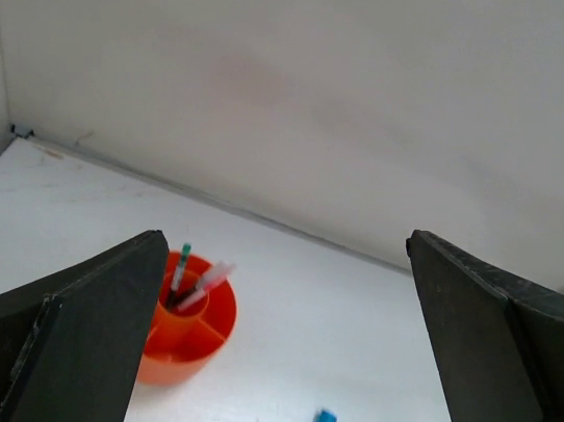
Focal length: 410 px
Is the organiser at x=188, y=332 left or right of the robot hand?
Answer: left
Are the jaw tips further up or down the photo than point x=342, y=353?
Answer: up
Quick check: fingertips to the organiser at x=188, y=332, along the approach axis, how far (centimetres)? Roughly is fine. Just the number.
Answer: 10
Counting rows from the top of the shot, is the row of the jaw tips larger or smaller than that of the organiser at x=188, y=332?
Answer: smaller
